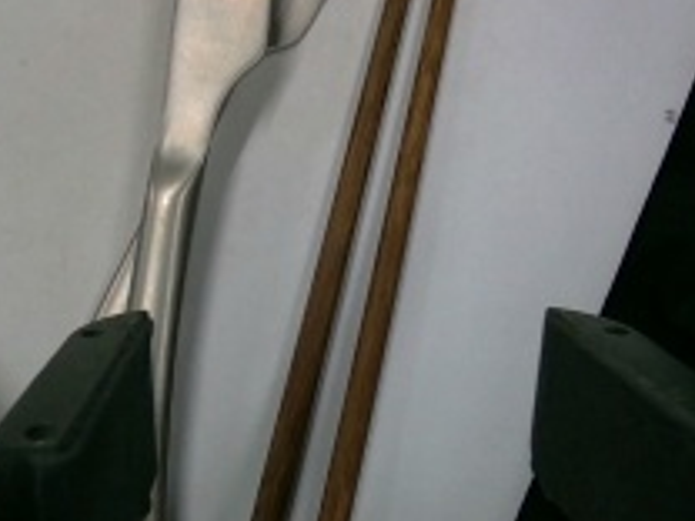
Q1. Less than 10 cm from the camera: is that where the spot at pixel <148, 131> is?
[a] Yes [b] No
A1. b

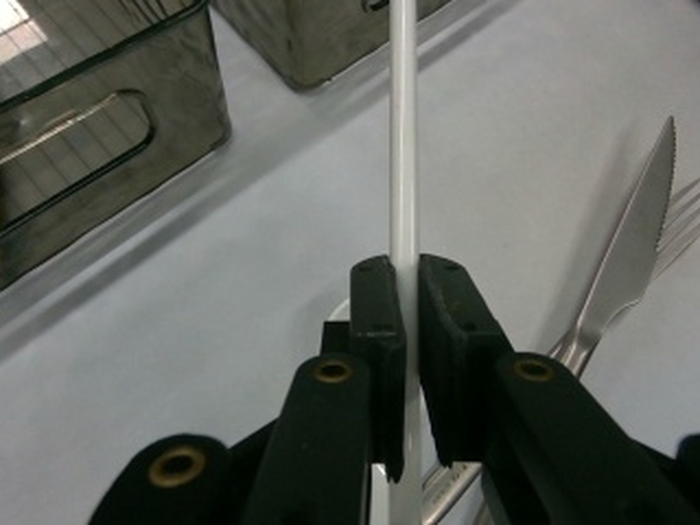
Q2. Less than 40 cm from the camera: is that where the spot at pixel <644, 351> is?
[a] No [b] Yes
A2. b

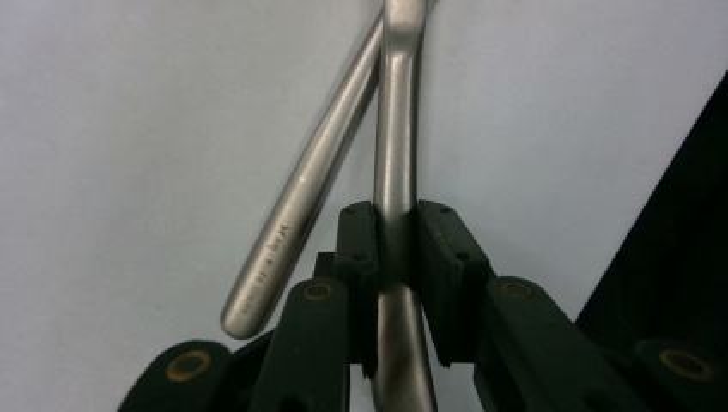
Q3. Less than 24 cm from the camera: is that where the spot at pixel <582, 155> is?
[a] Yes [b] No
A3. a

